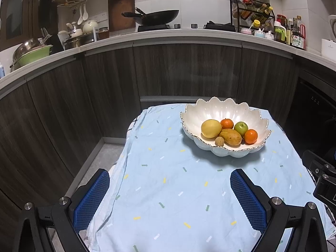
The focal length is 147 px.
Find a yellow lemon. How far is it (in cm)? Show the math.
Pixel: (211, 129)
Edge pixels: (200, 129), (221, 129)
Size in the image = 221 - 200 = 21 px
Real size: about 6.2 cm
Depth = focal length * real size / size in the image = 147 * 6.2 / 21 = 43.4 cm
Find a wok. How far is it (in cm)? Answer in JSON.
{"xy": [157, 17], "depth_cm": 74.6}
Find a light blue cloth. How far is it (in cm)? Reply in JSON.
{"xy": [172, 205], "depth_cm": 27.6}
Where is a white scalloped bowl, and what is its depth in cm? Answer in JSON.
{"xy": [224, 109], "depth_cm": 52.7}
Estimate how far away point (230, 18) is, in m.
0.92
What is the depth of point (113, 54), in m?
0.73
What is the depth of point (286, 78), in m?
0.65
